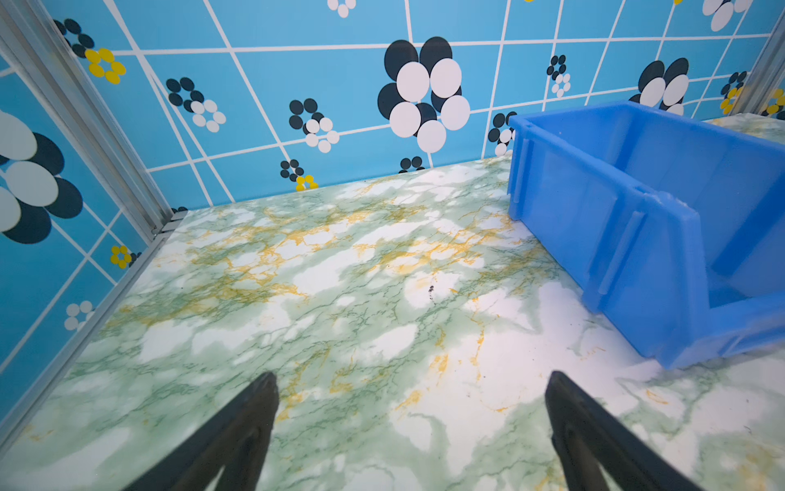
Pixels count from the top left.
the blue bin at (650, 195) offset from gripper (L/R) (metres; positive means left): -0.15
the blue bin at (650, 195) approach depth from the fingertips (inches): 4
